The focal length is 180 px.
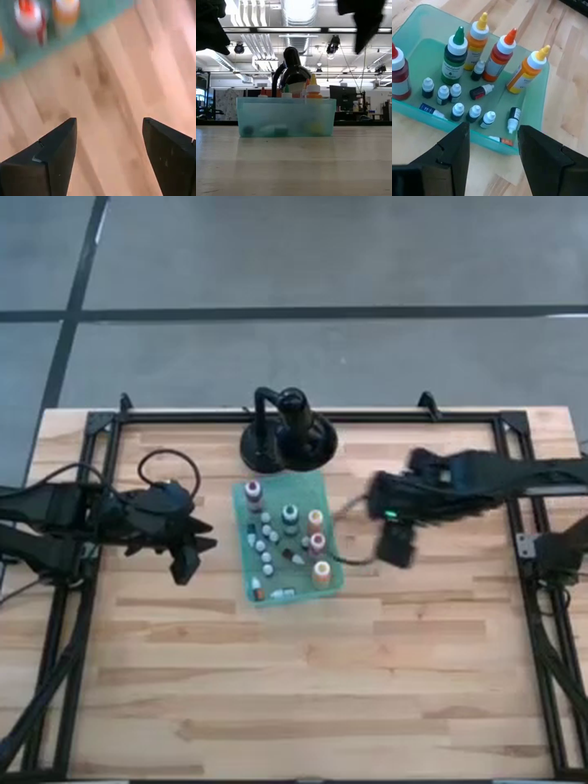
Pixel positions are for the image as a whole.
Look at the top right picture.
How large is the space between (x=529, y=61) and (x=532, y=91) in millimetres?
77

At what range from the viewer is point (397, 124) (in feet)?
0.855

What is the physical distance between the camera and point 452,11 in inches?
15.98

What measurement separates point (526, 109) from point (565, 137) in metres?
0.098

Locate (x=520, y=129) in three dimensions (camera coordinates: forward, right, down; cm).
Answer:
(10.2, 1.7, 1.8)

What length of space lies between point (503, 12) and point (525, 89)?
0.227 m

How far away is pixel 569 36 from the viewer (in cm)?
50.3

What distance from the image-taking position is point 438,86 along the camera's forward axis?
0.309 metres

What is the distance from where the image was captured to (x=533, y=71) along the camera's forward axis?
0.950 feet

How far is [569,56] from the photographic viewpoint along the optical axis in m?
0.462

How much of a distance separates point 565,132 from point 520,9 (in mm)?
344

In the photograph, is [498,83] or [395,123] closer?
[395,123]

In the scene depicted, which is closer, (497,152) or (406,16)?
(497,152)

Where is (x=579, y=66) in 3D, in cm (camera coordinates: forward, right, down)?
(45.6, 22.3, -7.9)

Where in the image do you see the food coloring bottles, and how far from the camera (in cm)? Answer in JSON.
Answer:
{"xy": [478, 71], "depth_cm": 31.6}

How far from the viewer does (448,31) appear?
0.332 meters

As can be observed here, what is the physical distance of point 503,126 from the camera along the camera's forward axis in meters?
0.316

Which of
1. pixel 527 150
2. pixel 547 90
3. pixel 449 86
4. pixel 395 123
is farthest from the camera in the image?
pixel 547 90
